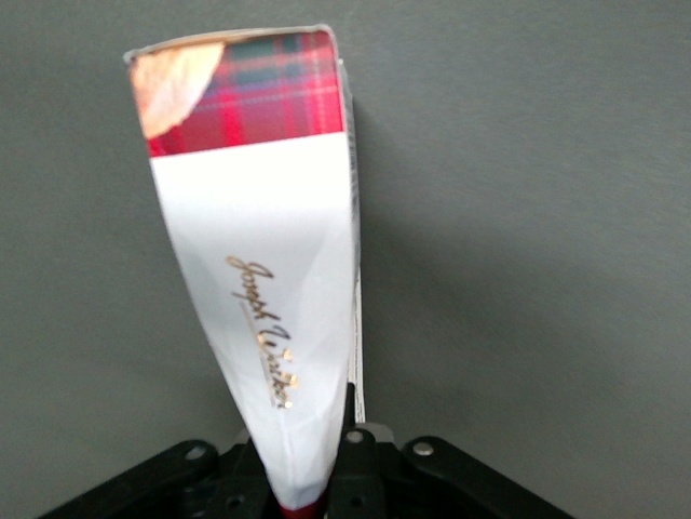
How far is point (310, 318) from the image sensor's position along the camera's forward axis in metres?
0.083

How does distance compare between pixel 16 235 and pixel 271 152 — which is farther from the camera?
pixel 16 235

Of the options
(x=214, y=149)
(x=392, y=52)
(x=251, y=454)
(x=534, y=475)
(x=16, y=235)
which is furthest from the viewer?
(x=534, y=475)

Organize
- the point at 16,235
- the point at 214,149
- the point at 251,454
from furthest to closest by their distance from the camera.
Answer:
the point at 16,235, the point at 251,454, the point at 214,149

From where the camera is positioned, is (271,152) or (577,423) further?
(577,423)

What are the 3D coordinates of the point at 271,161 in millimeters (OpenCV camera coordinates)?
(-14, -19, 75)

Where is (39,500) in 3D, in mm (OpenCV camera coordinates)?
(-164, 124, 222)

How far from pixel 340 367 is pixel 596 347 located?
14.3 centimetres

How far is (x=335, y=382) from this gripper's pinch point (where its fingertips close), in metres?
0.078

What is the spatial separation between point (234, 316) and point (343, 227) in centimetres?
2.7

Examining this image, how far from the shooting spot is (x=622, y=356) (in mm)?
182

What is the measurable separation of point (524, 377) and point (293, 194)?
155mm

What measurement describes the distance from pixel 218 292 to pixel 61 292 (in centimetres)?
15.0

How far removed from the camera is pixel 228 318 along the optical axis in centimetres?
8.1

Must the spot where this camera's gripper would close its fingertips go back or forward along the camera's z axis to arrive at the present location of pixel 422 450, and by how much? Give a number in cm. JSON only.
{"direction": "back", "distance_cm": 5.6}

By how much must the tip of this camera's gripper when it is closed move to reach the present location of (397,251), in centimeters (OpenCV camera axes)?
(3.2, -5.8, 1.0)

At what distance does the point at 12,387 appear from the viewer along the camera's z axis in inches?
7.99

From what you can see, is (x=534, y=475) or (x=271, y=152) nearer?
(x=271, y=152)

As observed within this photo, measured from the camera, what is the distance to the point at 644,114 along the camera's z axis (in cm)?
15.5

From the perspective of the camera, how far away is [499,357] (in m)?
0.185

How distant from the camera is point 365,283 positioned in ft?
0.585

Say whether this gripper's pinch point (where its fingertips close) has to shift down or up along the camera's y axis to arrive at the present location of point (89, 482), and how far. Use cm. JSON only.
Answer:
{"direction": "down", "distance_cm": 6.1}

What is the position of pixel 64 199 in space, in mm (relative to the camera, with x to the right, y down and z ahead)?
(-120, -28, 175)

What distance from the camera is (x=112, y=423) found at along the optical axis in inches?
8.11

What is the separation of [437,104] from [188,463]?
0.469 feet

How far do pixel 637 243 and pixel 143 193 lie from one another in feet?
0.667

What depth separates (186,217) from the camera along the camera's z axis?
77 millimetres
